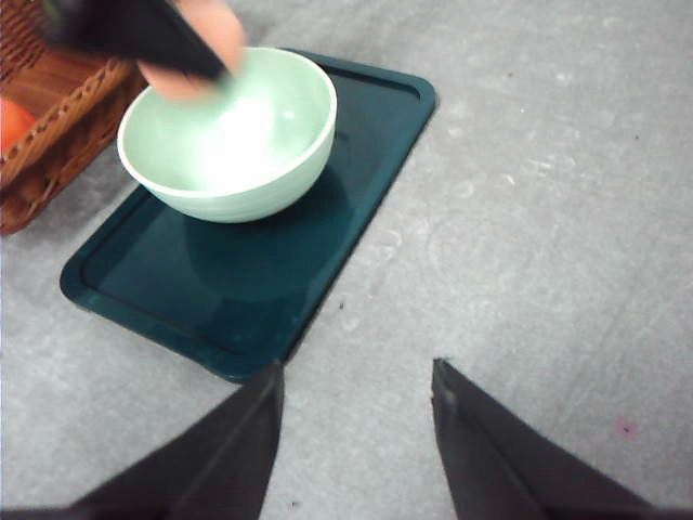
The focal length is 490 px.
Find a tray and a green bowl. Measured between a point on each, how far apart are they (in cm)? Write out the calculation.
Tray: pixel (227, 295), depth: about 29.6 cm
Green bowl: pixel (234, 156), depth: about 34.4 cm
Difference across the image: about 9.4 cm
Depth difference = 34.4 - 29.6 = 4.8 cm
Distance = sqrt(difference across the image^2 + depth difference^2) = sqrt(9.4^2 + 4.8^2) = 10.6 cm
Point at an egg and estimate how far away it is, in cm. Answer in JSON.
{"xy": [203, 18], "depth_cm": 22.2}
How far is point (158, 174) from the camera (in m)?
0.30
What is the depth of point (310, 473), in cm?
24.0
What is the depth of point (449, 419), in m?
0.10
